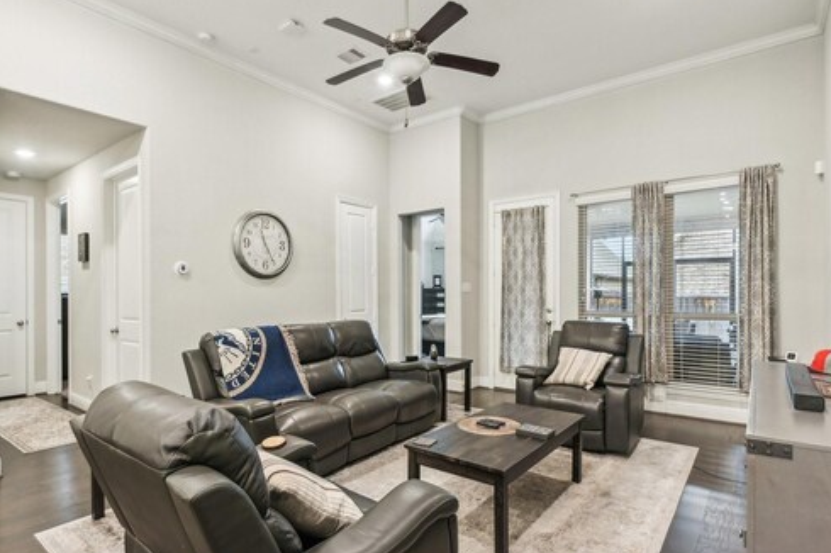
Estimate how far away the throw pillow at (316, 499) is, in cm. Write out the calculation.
Edge pixels: (259, 459), (362, 512)
Real size ≈ 34.1 cm
Apparent size = sqrt((362 - 259)^2 + (512 - 459)^2) = 116 px
Focal length ≈ 470 px
Distance from the camera = focal length * real size / apparent size = 470 * 34.1 / 116 = 138.2 cm
